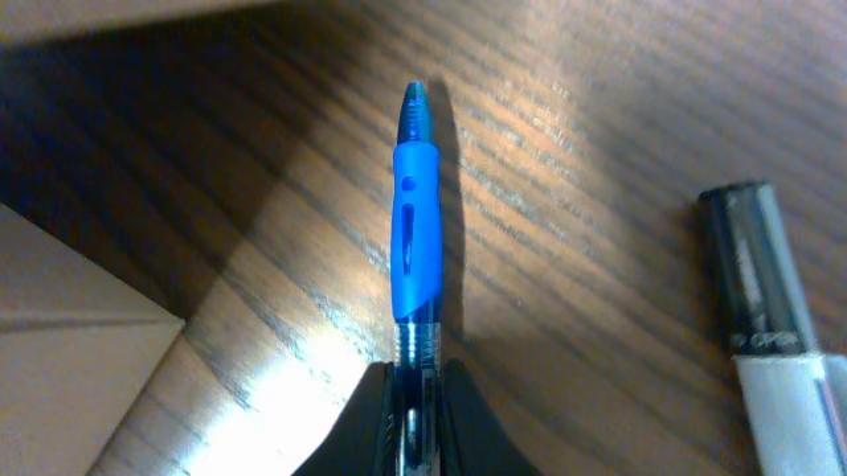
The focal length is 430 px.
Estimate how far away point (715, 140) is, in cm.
11.1
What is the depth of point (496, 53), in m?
0.118
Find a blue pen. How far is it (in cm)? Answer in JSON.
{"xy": [416, 213], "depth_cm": 9.3}
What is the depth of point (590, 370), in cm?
10.3
